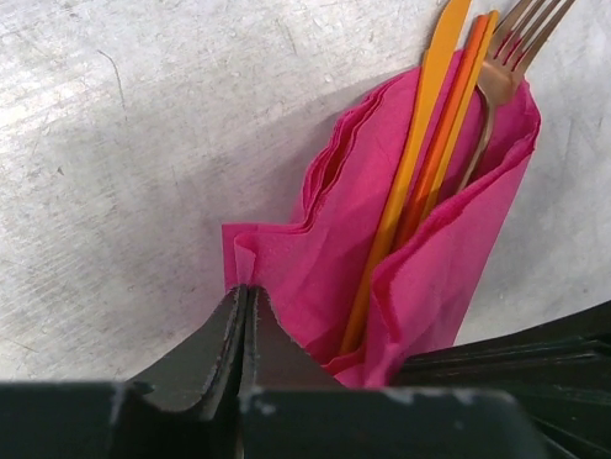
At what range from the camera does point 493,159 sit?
0.233 m

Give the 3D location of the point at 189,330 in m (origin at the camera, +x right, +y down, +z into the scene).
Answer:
(-0.047, 0.040, 0.191)

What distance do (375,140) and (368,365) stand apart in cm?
9.2

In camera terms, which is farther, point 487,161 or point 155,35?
point 487,161

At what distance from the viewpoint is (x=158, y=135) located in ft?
0.570

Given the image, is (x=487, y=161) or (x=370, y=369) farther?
(x=487, y=161)

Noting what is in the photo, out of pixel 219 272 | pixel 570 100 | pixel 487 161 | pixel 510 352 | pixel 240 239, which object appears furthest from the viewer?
pixel 570 100

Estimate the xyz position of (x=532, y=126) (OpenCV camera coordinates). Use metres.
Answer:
(0.105, -0.047, 0.232)

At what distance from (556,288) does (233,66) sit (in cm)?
21.2

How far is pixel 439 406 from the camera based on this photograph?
33 mm

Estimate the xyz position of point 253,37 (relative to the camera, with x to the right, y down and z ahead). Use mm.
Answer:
(-20, -72, 182)

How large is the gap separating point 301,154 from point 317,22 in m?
0.052

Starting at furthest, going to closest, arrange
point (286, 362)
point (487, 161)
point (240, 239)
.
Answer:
point (487, 161), point (240, 239), point (286, 362)

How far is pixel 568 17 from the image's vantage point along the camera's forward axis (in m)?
0.245

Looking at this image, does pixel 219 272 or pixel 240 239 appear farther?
pixel 219 272

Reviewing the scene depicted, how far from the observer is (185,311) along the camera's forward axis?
7.44 inches

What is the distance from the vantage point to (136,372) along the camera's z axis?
18.5 centimetres

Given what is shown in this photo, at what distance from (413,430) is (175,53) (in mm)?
168

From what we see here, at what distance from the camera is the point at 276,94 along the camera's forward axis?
0.623 ft

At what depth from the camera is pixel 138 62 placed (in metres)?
0.167

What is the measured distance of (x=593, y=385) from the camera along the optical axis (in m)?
0.139

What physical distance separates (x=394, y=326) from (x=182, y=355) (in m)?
0.104

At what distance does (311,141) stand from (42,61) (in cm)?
10.2
